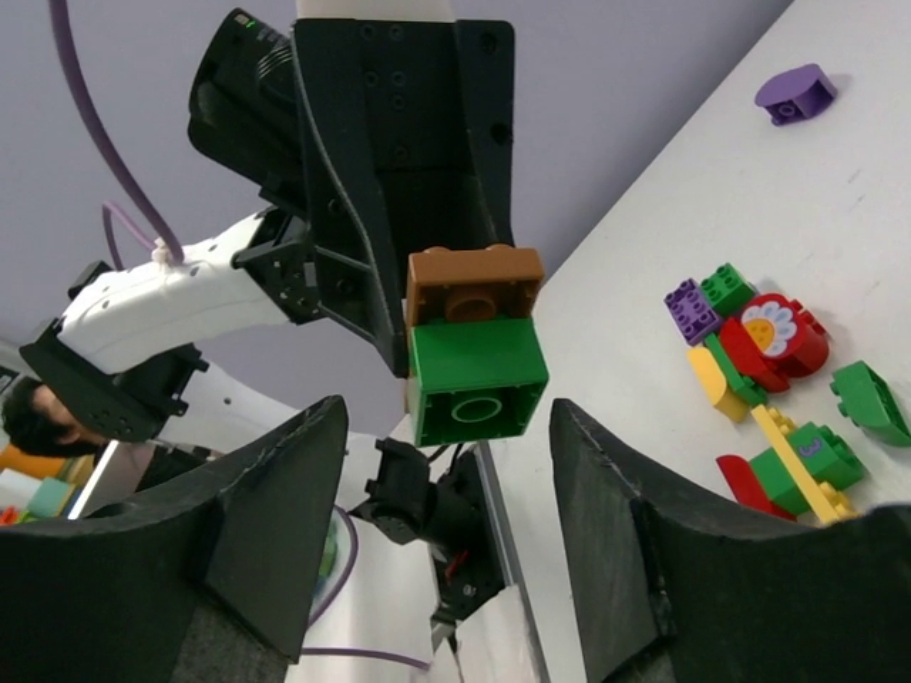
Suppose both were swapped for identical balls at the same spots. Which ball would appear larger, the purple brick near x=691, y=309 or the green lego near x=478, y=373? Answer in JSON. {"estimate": "the green lego"}
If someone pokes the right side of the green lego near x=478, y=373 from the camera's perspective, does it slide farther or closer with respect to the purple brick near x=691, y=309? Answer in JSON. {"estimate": "farther"}
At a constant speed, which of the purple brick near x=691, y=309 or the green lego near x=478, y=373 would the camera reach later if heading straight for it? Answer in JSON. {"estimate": "the purple brick"}
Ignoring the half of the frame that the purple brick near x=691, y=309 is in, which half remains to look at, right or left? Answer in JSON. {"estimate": "left"}
